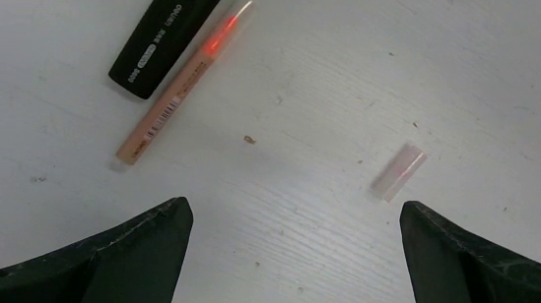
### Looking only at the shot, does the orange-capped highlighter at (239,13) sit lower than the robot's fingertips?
No

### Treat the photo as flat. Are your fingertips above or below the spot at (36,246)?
Above

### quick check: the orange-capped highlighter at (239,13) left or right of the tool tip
left

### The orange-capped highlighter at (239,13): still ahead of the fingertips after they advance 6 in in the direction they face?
No

